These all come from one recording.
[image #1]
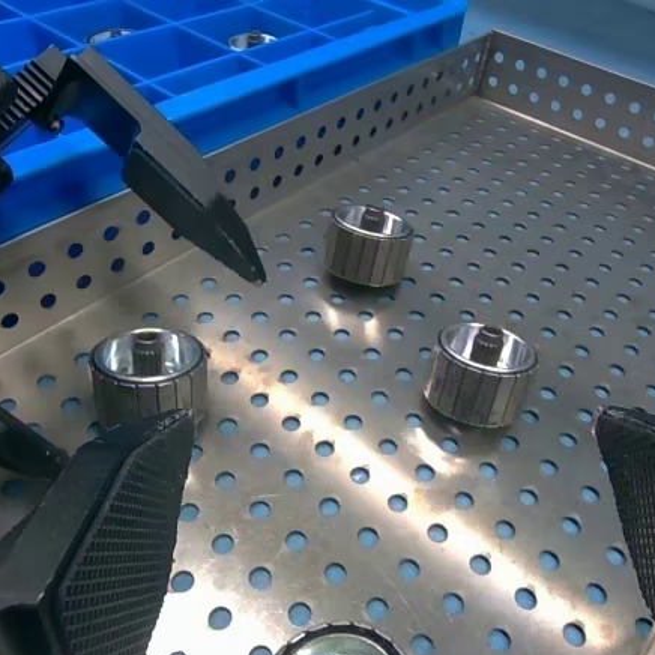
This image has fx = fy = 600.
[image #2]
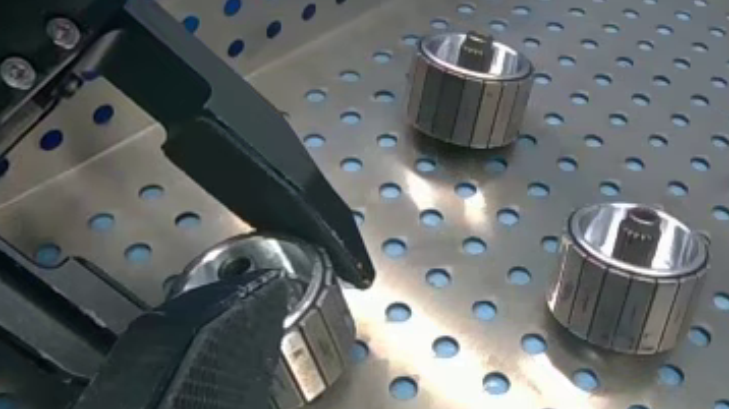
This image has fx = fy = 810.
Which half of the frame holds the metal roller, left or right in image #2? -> right
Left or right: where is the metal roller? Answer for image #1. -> right
